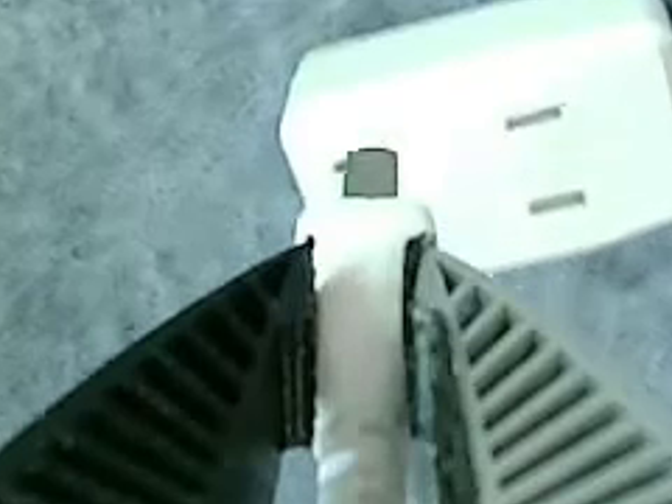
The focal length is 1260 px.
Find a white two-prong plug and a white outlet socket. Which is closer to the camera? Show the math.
White two-prong plug: at (359, 415), depth ~ 13.1 cm
White outlet socket: at (494, 133), depth ~ 15.4 cm
Compare the depths: 13.1 < 15.4
Closer: white two-prong plug
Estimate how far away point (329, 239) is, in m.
0.137
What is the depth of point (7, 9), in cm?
18.7
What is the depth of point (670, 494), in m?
0.092
